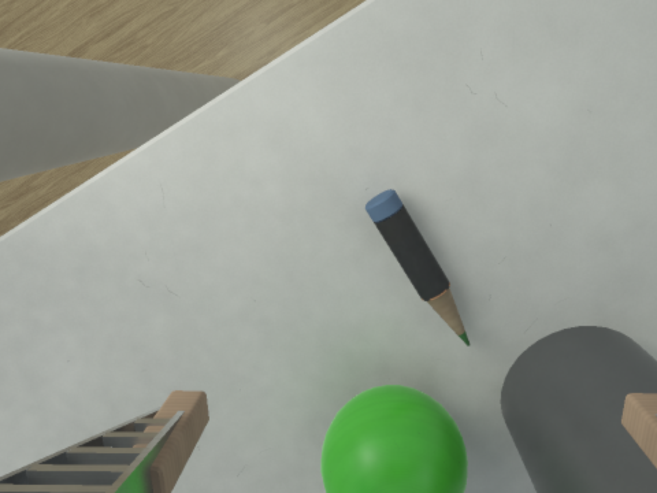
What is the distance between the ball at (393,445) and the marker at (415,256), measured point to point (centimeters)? 7.8 cm
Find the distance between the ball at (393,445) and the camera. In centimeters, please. Somewhere near 18.7 cm.
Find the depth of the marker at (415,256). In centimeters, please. It's about 20.3 cm away.
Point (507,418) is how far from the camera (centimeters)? Roughly 23.0 cm from the viewpoint.
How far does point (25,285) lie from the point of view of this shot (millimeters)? Approximately 235 mm.
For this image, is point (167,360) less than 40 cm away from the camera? yes
